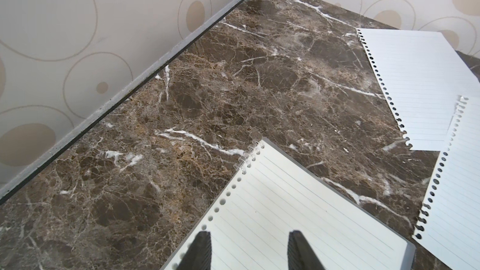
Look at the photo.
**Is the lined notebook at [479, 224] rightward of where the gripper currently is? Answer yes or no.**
yes

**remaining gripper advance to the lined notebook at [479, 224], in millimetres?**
90

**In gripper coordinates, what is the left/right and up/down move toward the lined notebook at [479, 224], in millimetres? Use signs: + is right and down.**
[253, 100]

